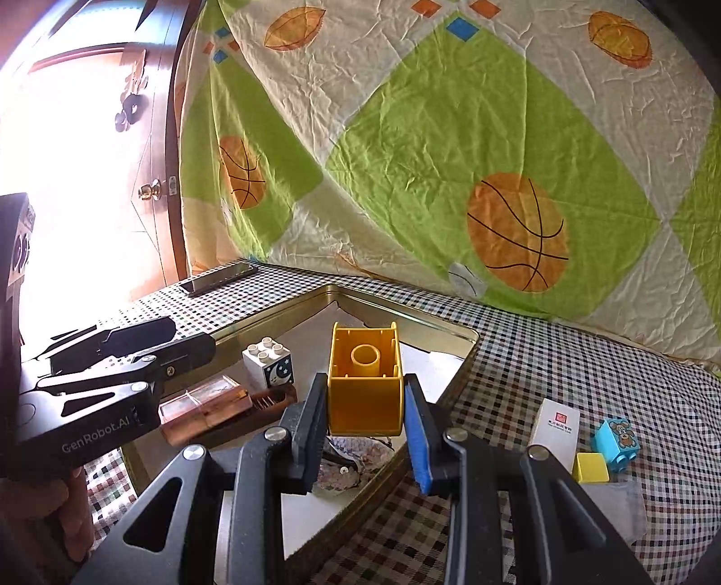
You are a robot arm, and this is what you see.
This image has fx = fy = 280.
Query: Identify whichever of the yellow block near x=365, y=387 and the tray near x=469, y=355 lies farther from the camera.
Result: the tray
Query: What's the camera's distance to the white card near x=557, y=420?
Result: About 6.8 inches.
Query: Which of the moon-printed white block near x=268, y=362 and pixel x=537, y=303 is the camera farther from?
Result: That would be pixel x=537, y=303.
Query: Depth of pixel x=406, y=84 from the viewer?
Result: The camera is 11.5 inches from pixel x=406, y=84.
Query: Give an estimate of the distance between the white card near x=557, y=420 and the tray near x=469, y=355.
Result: roughly 3.9 inches
